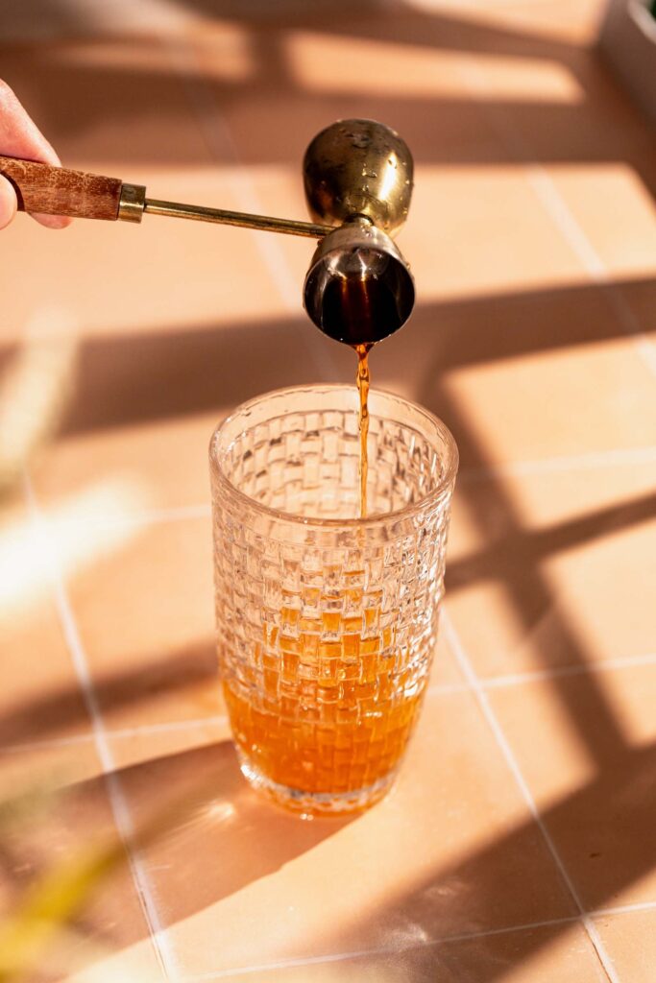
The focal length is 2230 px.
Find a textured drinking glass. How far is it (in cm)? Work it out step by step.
Pixel: (328, 588)
Opposite edges: (319, 813), (333, 385)
Span in the image = sqrt((333 - 319)^2 + (813 - 385)^2) = 428 px
Physical span: about 14.7 cm
Distance from the camera = focal length * physical span / span in the image = 2230 * 14.7 / 428 = 76.6 cm
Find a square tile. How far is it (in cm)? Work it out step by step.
Pixel: (310, 859)
Opposite edges: (149, 871), (538, 840)
Span in the image = sqrt((538 - 149)^2 + (871 - 840)^2) = 390 px
Physical span: about 13.8 cm
Distance from the camera = focal length * physical span / span in the image = 2230 * 13.8 / 390 = 78.9 cm
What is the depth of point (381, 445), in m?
0.79
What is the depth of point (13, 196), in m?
0.70
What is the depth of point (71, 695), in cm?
84.7
